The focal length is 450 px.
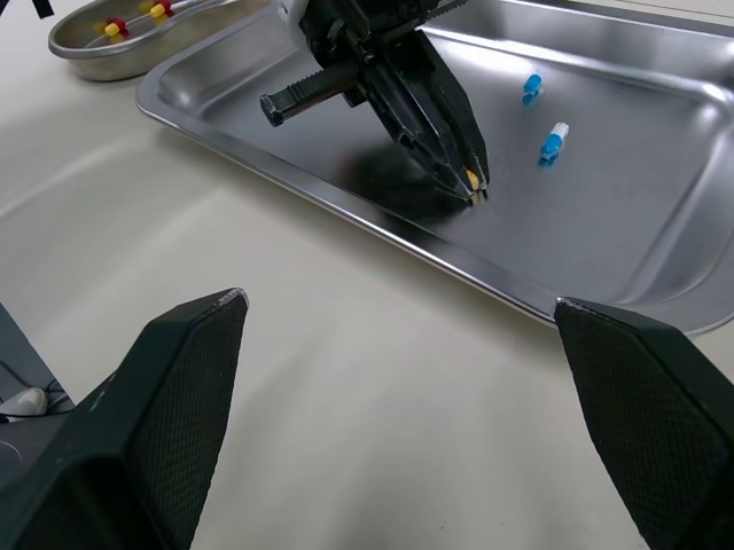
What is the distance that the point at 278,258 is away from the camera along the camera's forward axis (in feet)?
0.625

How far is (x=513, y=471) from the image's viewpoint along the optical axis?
0.125m

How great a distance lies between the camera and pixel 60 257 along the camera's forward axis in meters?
0.208

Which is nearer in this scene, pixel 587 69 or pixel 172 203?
pixel 172 203

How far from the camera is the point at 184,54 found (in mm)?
287

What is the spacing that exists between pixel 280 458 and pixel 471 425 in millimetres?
59

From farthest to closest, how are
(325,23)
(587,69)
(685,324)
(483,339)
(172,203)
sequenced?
1. (587,69)
2. (172,203)
3. (325,23)
4. (483,339)
5. (685,324)

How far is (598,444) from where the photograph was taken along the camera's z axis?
85mm

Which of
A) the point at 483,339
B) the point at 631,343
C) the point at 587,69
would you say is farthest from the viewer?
the point at 587,69

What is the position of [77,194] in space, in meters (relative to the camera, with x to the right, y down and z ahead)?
(-0.157, -0.045, 0.239)

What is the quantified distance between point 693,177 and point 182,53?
0.300 metres

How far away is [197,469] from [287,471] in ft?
0.219

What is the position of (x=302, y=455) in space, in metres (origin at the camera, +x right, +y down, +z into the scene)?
(-0.020, 0.054, 0.136)

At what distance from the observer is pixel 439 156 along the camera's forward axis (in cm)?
19.2

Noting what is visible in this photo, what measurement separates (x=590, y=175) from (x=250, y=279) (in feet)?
0.517

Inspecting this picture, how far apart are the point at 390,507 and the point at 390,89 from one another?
0.537 ft

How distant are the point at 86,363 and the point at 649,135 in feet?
0.886

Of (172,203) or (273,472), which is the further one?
(172,203)

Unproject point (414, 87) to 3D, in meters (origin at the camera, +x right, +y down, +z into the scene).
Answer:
(0.020, -0.083, 0.192)

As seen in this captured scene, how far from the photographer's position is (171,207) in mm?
221

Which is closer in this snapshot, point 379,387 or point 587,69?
point 379,387

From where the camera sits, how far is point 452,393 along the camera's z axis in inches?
5.62

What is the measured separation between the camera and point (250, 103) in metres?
0.280
